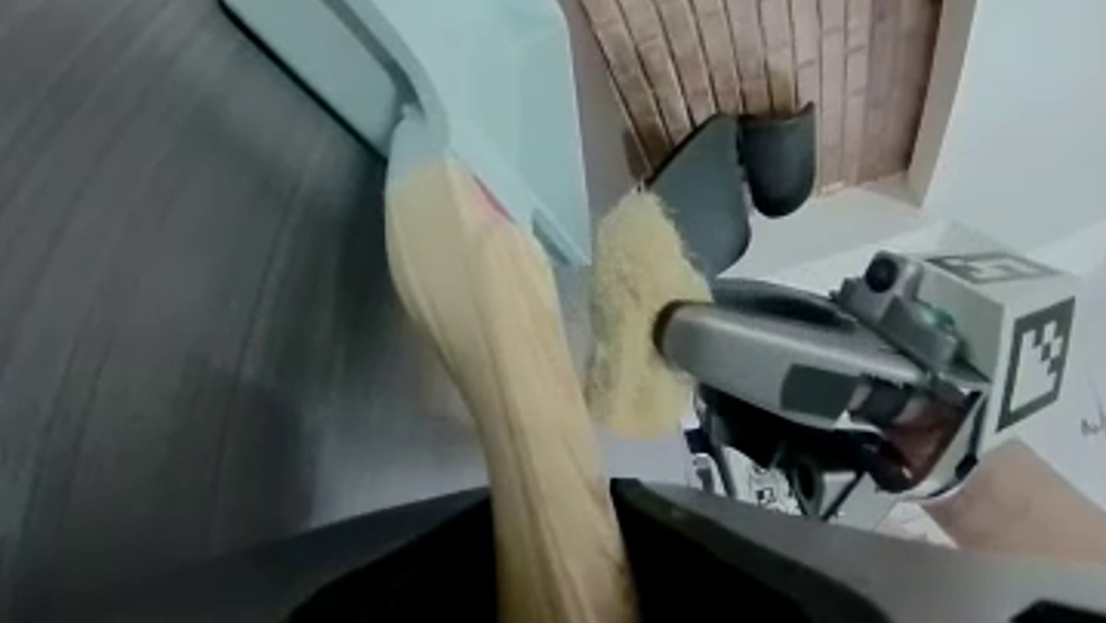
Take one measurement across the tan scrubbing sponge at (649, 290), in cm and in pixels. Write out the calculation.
Physical size: about 9.4 cm
Endpoints: (645, 437), (652, 196)
Apparent size = sqrt((652 - 645)^2 + (437 - 196)^2) = 241 px
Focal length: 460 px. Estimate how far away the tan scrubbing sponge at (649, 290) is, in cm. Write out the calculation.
Distance from the camera = focal length * physical size / apparent size = 460 * 9.4 / 241 = 17.9 cm
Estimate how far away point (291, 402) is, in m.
0.085
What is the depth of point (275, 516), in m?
0.072
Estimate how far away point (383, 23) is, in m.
0.105
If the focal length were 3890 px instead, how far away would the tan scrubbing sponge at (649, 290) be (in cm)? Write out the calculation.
Distance from the camera = focal length * physical size / apparent size = 3890 * 9.4 / 241 = 151.7 cm
